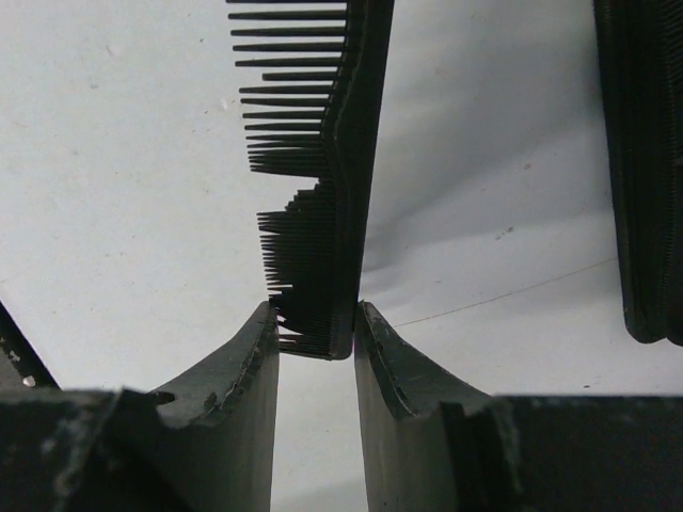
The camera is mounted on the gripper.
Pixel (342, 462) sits 22 centimeters from the camera.
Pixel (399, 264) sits 18 centimeters from the camera.
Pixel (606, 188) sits 18 centimeters from the camera.
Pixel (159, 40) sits 13 centimeters from the camera.
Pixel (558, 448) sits 3 centimeters from the camera.
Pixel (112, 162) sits 14 centimeters from the camera.
